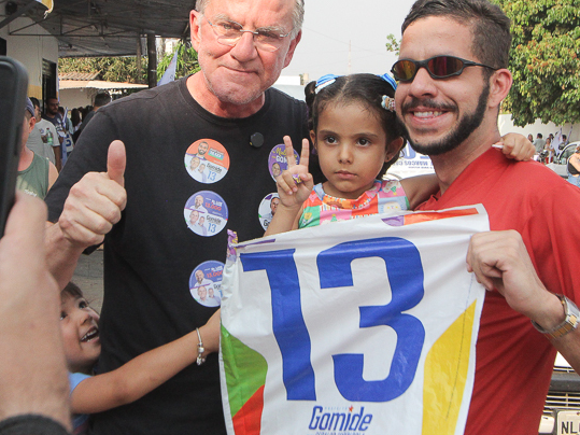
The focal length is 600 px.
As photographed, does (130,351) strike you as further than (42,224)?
Yes

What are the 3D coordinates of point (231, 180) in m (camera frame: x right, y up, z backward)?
(-0.22, 0.14, -2.25)

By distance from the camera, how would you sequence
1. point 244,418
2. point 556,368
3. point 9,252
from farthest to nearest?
1. point 556,368
2. point 244,418
3. point 9,252

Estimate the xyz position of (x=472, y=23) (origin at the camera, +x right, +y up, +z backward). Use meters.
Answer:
(0.65, 0.69, -2.13)

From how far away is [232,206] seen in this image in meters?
2.24

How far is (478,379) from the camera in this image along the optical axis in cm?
180

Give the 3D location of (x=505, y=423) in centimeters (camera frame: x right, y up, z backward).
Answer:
(63, -60, -179)

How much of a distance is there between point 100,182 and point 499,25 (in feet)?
5.00

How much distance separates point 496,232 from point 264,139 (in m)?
1.01

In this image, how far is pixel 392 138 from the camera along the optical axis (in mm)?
2814

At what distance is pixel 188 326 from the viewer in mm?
2162

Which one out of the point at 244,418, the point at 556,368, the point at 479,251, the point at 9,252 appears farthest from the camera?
the point at 556,368

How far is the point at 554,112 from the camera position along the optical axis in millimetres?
30561

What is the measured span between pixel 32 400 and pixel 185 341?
1152mm

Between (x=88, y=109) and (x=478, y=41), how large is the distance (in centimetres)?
1966

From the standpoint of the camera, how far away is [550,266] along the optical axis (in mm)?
1767

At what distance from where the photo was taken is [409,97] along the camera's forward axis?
7.15 feet

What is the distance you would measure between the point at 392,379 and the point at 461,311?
30 cm

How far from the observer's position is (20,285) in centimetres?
93

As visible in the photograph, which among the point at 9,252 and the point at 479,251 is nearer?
the point at 9,252

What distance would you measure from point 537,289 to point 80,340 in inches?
71.3

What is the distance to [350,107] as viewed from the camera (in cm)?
267

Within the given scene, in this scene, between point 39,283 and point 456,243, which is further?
point 456,243
